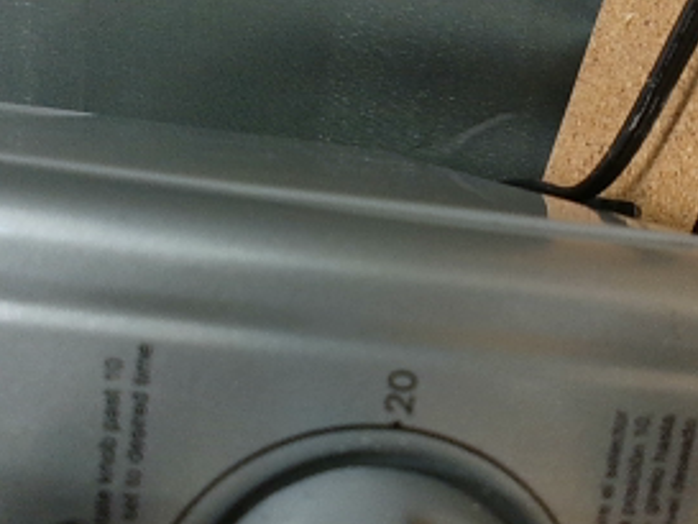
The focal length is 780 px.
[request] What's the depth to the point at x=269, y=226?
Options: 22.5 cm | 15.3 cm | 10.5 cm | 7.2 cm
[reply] 7.2 cm
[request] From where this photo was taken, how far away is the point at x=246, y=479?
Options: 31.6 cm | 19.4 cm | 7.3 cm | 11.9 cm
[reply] 7.3 cm
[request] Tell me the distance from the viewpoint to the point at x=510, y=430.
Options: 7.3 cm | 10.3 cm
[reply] 7.3 cm
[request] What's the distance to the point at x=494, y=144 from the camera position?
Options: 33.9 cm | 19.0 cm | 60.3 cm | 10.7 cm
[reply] 33.9 cm
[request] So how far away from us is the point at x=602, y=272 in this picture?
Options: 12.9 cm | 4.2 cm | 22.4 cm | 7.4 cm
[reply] 7.4 cm
